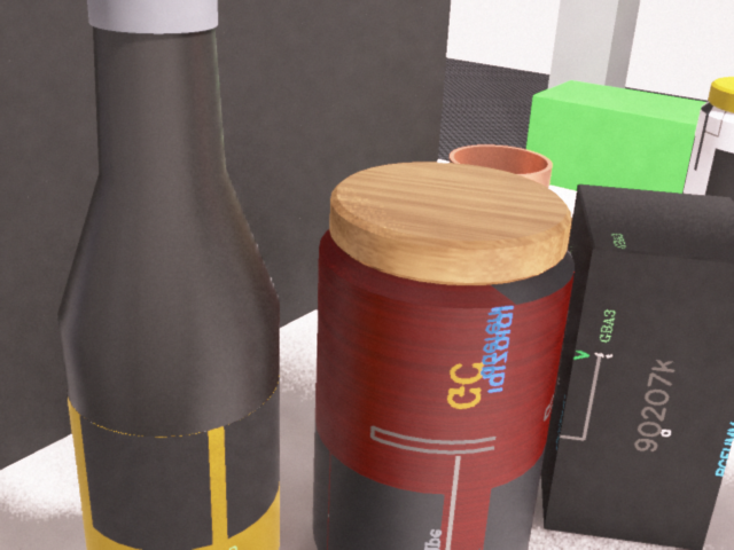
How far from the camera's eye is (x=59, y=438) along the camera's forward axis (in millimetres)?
397

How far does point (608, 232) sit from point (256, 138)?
204mm

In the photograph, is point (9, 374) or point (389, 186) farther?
point (9, 374)

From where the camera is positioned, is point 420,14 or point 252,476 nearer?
point 252,476

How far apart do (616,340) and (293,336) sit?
23.1 cm

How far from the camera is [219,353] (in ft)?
0.69

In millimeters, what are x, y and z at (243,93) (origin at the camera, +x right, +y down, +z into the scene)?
(-63, -93, 426)

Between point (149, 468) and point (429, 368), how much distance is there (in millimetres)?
91

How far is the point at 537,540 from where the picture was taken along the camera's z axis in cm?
35.1

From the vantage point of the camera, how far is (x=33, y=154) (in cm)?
34.3

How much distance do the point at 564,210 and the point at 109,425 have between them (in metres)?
0.16

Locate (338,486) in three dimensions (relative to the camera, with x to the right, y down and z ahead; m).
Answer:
(-0.010, 0.077, 0.303)

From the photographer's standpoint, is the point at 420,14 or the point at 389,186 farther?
the point at 420,14

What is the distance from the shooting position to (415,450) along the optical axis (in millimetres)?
278

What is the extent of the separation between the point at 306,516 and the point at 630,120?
1.94 meters

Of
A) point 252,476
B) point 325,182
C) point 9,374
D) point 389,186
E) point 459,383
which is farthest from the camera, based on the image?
point 325,182

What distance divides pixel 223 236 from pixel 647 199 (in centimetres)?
20.9

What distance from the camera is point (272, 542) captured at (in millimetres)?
258

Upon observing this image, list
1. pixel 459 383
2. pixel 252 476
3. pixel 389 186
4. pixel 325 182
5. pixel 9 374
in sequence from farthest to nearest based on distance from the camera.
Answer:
pixel 325 182 → pixel 9 374 → pixel 389 186 → pixel 459 383 → pixel 252 476

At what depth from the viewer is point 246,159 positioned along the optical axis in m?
0.44

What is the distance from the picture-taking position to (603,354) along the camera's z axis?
12.53 inches

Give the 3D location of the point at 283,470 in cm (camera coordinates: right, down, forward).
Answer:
(-3.8, 9.0, 38.6)

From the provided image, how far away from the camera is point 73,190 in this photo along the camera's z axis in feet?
1.19
